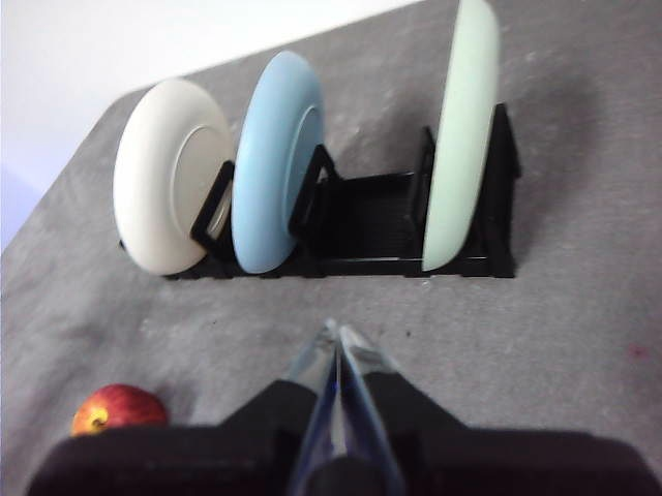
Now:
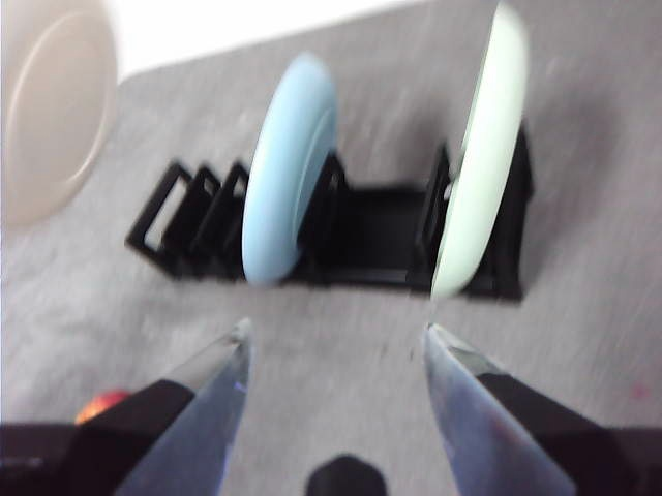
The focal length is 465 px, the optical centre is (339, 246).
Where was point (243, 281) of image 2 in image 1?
[239, 276]
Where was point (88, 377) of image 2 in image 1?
[87, 380]
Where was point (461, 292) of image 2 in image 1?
[452, 266]
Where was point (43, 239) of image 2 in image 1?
[41, 252]
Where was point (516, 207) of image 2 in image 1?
[503, 179]
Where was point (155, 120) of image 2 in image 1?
hidden
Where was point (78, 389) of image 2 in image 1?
[77, 392]
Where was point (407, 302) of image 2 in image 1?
[401, 281]
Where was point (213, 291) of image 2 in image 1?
[211, 288]
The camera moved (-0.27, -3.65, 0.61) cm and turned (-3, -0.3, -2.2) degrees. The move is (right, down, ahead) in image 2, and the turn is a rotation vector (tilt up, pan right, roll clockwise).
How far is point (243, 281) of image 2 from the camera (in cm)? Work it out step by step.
Match in image 1: (239, 276)
Lens distortion: small
Without the rotation = (239, 276) rotated by (3, 0.3, 2.2) degrees = (241, 248)
Shift in y = 248 − 281 = -33 px
Pixels from centre = 248 − 246 = 2 px
Depth = (focal length × move down − pixels from centre × move ahead) / shift = (465 × (-3.65) − 2 × 0.61) / (-33) = (-1697.25 − 1.22) / (-33) = -1698.47 / (-33) = 51.5 cm
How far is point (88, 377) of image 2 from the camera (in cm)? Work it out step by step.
Match in image 1: (87, 380)
Lens distortion: small
Without the rotation = (87, 380) rotated by (3, 0.3, 2.2) degrees = (89, 344)
Shift in y = 344 − 377 = -33 px
Pixels from centre = 344 − 246 = 98 px
Depth = (focal length × move down − pixels from centre × move ahead) / shift = (465 × (-3.65) − 98 × 0.61) / (-33) = (-1697.25 − 59.78) / (-33) = -1757.03 / (-33) = 53.2 cm
